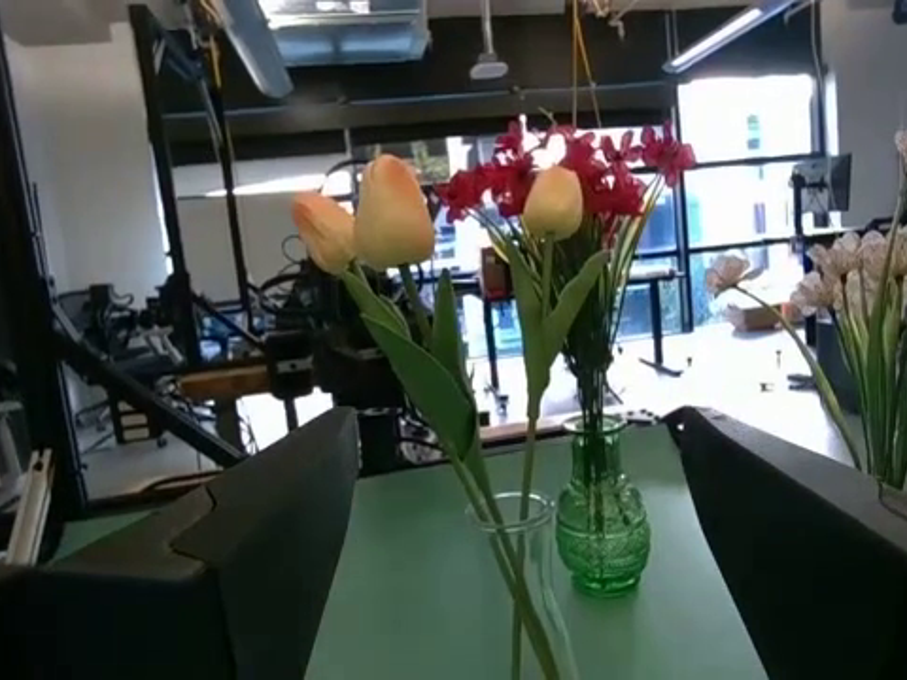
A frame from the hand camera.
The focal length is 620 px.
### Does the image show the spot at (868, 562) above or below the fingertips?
below

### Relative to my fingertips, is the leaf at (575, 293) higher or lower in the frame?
higher

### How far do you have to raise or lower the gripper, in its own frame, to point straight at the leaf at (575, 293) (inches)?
down 1.7 inches

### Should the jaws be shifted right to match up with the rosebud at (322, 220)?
no

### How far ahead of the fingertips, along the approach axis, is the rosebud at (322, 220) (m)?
0.221 metres

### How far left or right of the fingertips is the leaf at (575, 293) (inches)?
right 1.7 inches

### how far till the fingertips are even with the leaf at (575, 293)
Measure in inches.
9.2 inches

